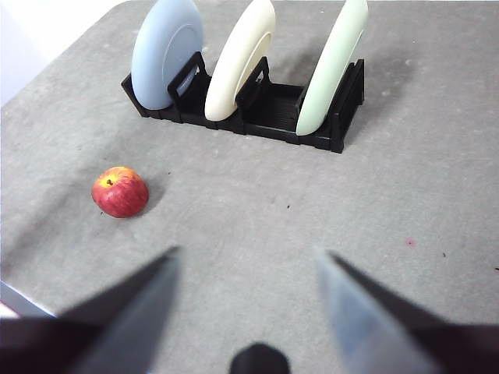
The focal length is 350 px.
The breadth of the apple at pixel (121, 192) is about 8 cm.
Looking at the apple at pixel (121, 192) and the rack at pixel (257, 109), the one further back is the rack.
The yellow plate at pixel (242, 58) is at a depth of 46 cm.
